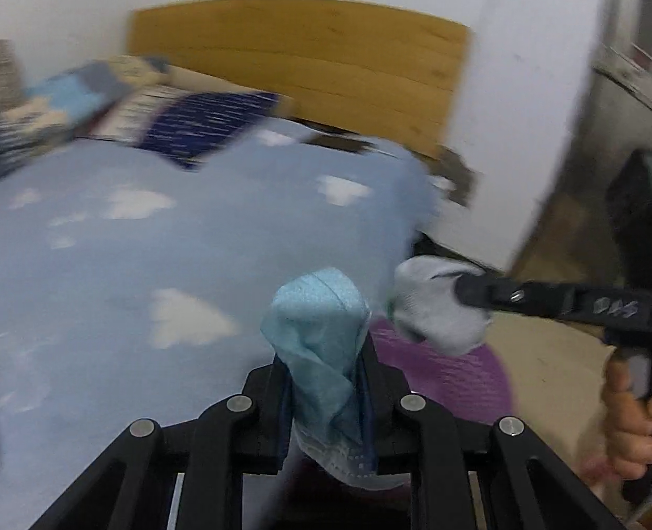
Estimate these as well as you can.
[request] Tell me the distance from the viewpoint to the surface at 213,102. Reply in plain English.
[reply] Maybe 71.2 cm.
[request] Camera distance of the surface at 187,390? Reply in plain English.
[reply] It's roughly 26.2 cm from the lens.
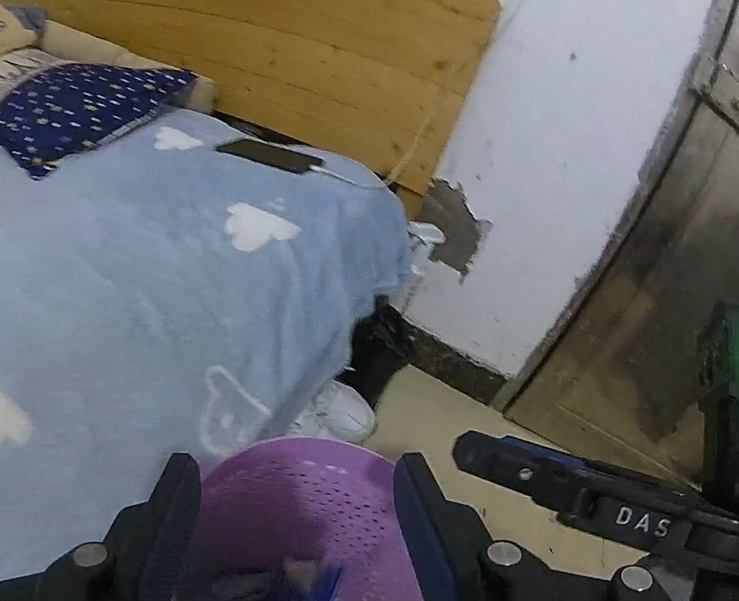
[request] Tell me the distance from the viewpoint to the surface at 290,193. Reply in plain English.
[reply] Maybe 59.5 cm.
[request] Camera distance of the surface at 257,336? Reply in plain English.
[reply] It's roughly 42.1 cm from the lens.
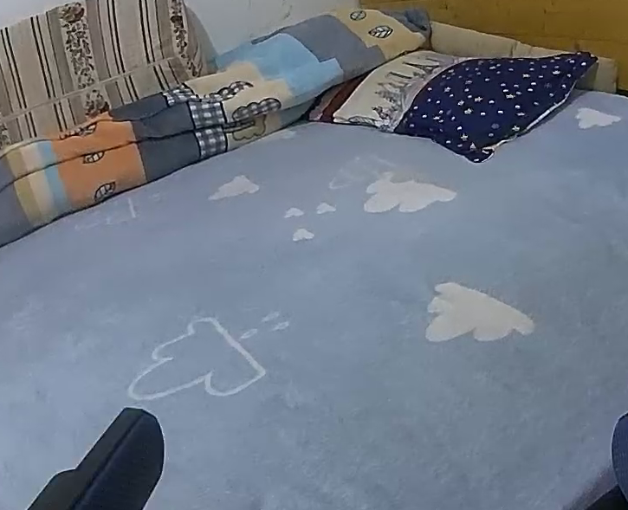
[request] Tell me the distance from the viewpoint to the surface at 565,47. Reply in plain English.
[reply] Maybe 97.4 cm.
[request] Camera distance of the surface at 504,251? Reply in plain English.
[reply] It's roughly 52.1 cm from the lens.
